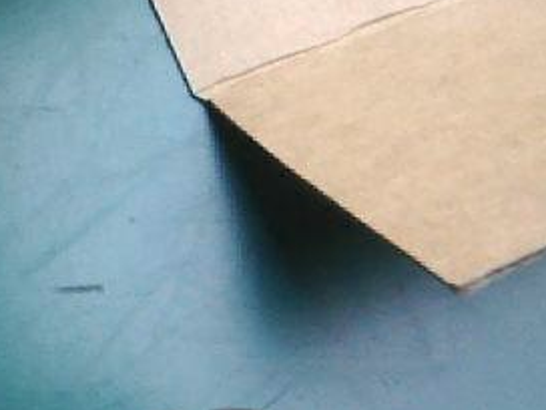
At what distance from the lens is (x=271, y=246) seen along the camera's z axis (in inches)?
8.05

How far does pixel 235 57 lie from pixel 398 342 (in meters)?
0.069

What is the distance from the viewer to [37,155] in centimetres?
19.9

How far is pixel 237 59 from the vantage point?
212mm

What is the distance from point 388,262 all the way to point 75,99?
2.89 inches

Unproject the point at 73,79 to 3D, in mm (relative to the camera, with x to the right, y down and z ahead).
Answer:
(-41, -26, 204)

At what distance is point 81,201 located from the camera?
19.8 cm

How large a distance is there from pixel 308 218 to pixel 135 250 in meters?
0.037

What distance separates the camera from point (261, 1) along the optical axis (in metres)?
0.217

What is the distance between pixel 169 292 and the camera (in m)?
0.198

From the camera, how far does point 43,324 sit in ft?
0.627

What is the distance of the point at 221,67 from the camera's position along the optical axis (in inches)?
8.32

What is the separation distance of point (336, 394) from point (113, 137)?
0.069 m

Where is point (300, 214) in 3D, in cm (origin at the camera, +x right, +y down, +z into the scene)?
(0.6, 0.2, 20.7)

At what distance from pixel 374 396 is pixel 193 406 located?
37 millimetres

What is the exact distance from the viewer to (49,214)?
0.196 m

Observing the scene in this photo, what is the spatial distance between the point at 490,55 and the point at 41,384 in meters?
0.108

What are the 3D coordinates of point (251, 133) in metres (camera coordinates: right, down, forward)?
(-0.004, -0.014, 0.191)
